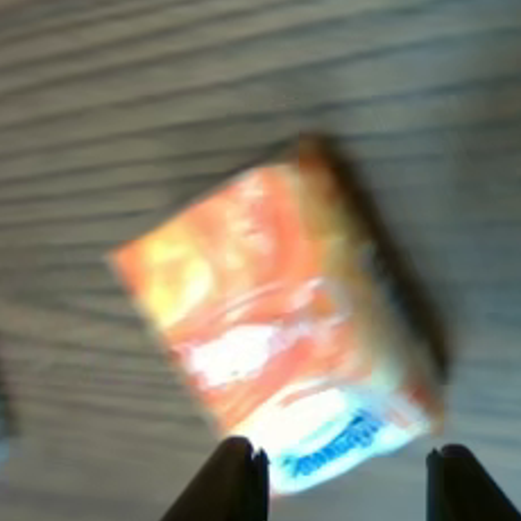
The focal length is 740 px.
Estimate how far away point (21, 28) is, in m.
0.191
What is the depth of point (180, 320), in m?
0.170
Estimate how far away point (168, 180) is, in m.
0.194
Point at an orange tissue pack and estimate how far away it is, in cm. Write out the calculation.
Location: (259, 277)
Opposite edges: (211, 193), (359, 461)
Apparent size = √((359 − 211)² + (461 − 193)²) = 306 px
True size ≈ 7.1 cm
Distance = focal length × true size / apparent size = 740 × 7.1 / 306 = 17.2 cm
